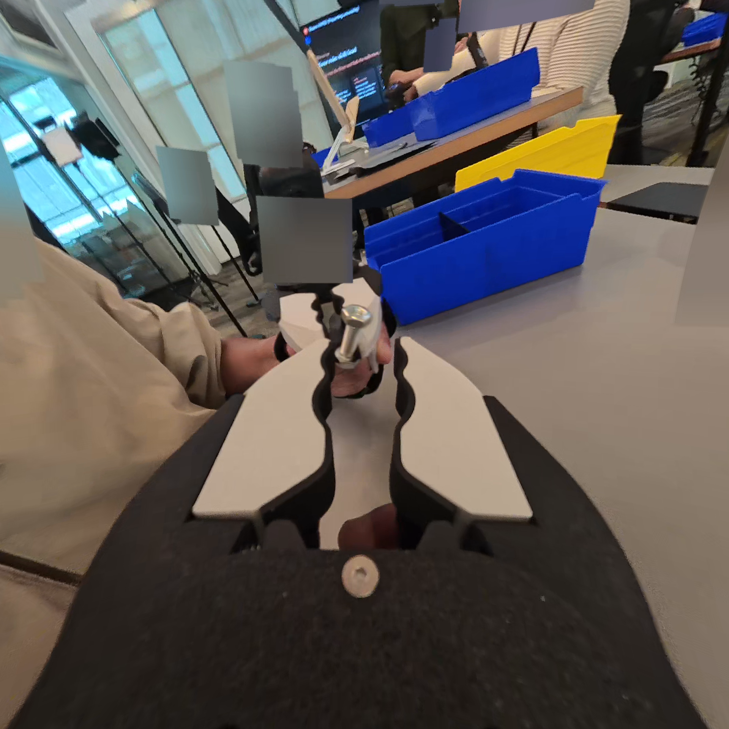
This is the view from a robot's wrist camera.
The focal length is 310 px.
How much extra depth does point [13, 61] have over point [690, 616]? No need to be exact.
Roughly 245 centimeters farther from the camera.
From this vantage point, how far off is point [450, 191]? No need to be exact.
Roughly 82 centimeters.
Of point [518, 60] and point [117, 244], which sits deeper in the scene?
Point [117, 244].
How much distance separates the camera from point [718, 360]? No need to be exact.
About 26 centimeters from the camera.
Could you estimate how far point [363, 346] is from the camera? No need to be exact.
17 centimeters from the camera.
How long would a straight line from point [13, 61] to point [363, 346] be? No need to be exact.
About 462 centimeters, straight-line.
Please estimate how far point [450, 191] lies from point [718, 360]. No need to be exact.
~73 centimeters
